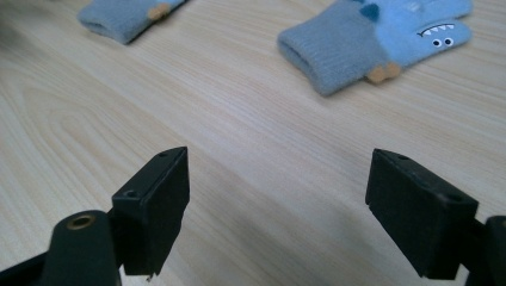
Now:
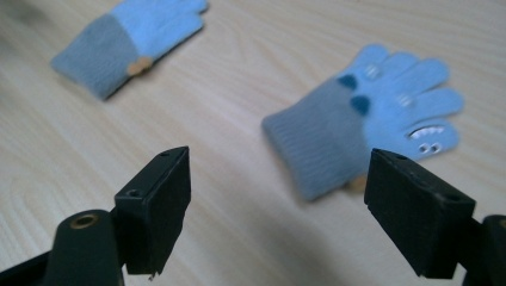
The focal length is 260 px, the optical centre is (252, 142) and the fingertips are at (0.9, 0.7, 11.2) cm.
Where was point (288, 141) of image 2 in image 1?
[303, 42]
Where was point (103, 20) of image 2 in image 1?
out of view
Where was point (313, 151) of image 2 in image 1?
[329, 49]
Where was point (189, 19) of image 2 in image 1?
out of view
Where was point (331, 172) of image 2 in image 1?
[348, 63]
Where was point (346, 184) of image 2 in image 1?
[365, 76]
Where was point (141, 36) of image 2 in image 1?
out of view
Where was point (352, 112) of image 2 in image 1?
[363, 19]
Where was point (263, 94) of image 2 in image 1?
[275, 24]
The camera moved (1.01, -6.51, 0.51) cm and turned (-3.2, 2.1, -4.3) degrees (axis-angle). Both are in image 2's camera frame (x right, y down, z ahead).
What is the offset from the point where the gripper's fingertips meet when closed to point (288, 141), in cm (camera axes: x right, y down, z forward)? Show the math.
Same point in image 1: (303, 42)
Lens distortion: small
Corrected for the turn = (303, 42) rotated by (3.2, -2.1, 4.3) degrees = (302, 30)
Disparity in y = 30 - 141 = -111 px
Pixels from centre = 30 - 142 = -112 px
Depth = (focal length * move down - pixels from centre * move ahead) / disparity = (260 * (-6.51) - (-112) * 0.51) / (-111) = (-1692.6 - (-57.12)) / (-111) = -1635.48 / (-111) = 14.7 cm
Right of the camera = (x - centre x) * depth / focal length = (288 - 252) * 14.7 / 260 = 2.0 cm
Down from the camera = (y - centre y) * depth / focal length = (141 - 142) * 14.7 / 260 = -0.1 cm
Offset = (right, down, depth) - fingertips = (2.0, -0.1, 14.7) - (0.9, 0.7, 11.2) = (1.1, -0.8, 3.5) cm
Would closing now pinch that exact spot? no
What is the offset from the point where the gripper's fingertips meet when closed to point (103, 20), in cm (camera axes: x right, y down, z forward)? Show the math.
Same point in image 1: out of view, so can't triangulate
Depth ≈ 21.1 cm
Right of the camera = (x - centre x) * depth / focal length = (103 - 252) * 21.1 / 260 = -12.1 cm
Down from the camera = (y - centre y) * depth / focal length = (20 - 142) * 21.1 / 260 = -9.9 cm
Offset = (right, down, depth) - fingertips = (-12.1, -9.9, 21.1) - (0.9, 0.7, 11.2) = (-13.0, -10.6, 9.9) cm
Would closing now pinch that exact spot? no
